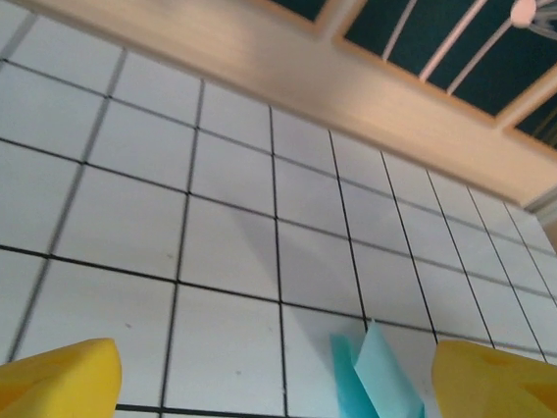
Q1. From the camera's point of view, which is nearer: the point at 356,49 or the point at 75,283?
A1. point at 75,283

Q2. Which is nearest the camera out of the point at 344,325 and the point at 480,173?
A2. point at 344,325

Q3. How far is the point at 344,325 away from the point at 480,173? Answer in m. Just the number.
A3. 0.506

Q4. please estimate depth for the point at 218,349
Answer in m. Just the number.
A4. 0.308

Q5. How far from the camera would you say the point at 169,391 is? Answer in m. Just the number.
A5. 0.272

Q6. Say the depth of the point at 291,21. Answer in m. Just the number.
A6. 0.499

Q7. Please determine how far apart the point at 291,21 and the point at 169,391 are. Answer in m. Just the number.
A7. 0.445

